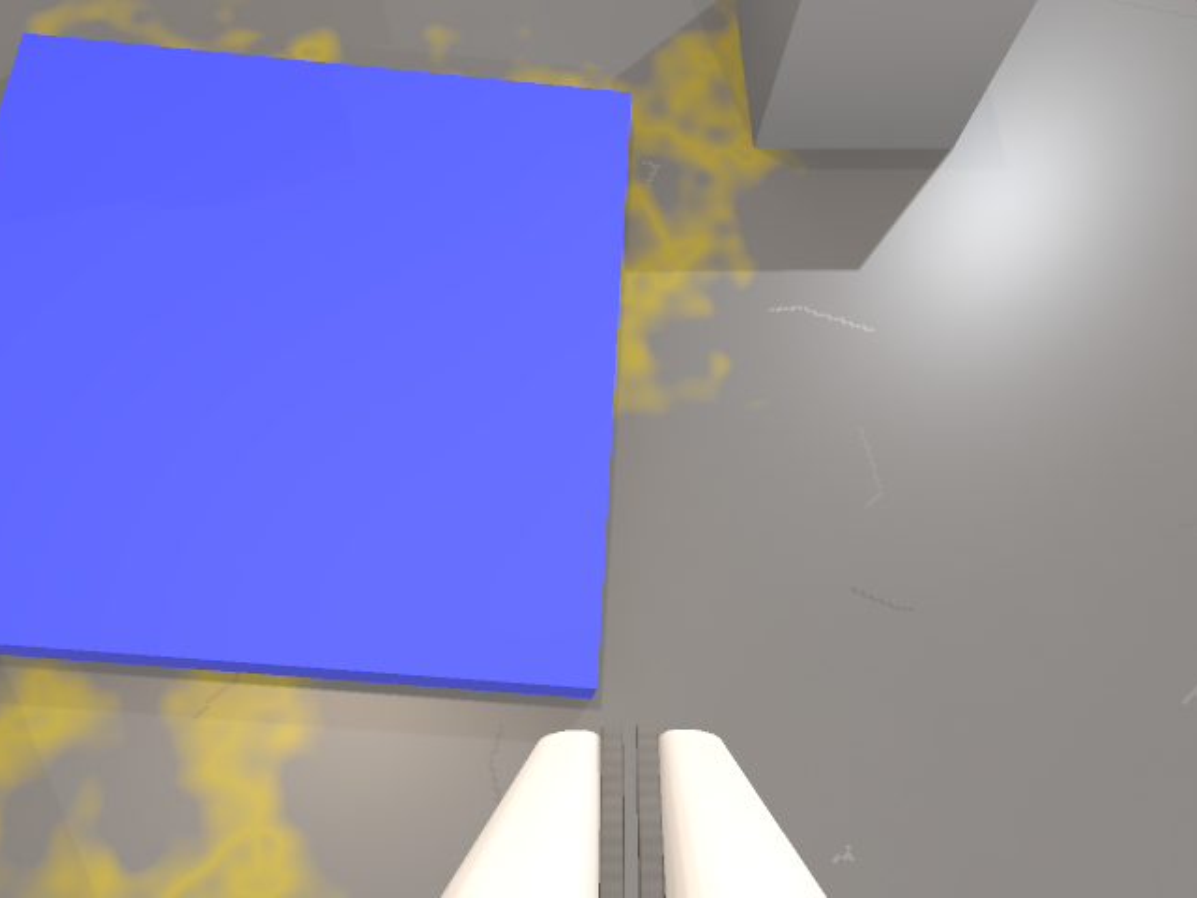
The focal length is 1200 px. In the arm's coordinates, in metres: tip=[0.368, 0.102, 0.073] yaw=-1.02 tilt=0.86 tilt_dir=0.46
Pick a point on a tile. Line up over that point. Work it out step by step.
Tile: pixel (266, 376)
Where the gripper would land if lowered straight down: (568, 849)
Error right in the image ≈ -0.047 m
Error up in the image ≈ 0.068 m
Image right, in the arm's axes = (cos(yaw), sin(yaw)) = (cos(-1.02), sin(-1.02)) = (0.523, -0.852)
Image up, in the arm's axes = (-sin(yaw), cos(yaw)) = (0.852, 0.523)
Move = error right · image right + error up · image up = -0.047 · (0.523, -0.852) + 0.068 · (0.852, 0.523) = (0.033, 0.076) m
Target = tip + move = (0.368, 0.102) + (0.033, 0.076) = (0.401, 0.178) m
Length of the move = √(0.033² + 0.076²) = 0.083 m
Lined up before moving (within 0.02 m)? 0.083 ≥ 0.02, so no
